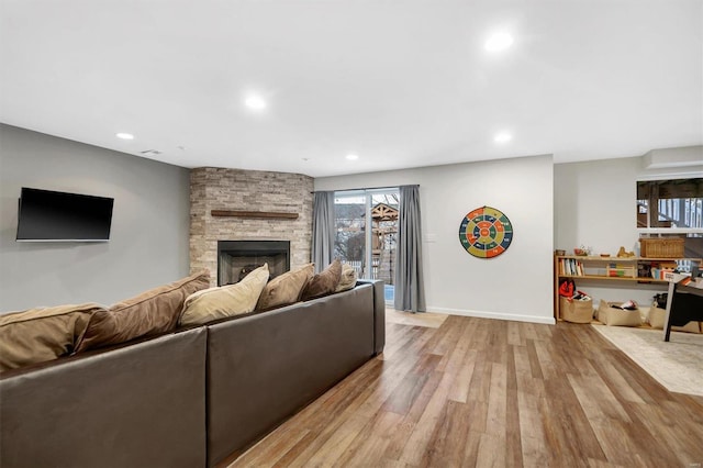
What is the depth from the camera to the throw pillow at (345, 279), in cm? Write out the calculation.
Edge pixels: (347, 263), (339, 291)
Real span across the view ≈ 26.1 cm
Apparent span = √((347 − 339)² + (291 − 263)²) = 29 px
Focal length ≈ 320 px
Depth = focal length × real span ÷ apparent span = 320 × 26.1 ÷ 29 = 288.0 cm
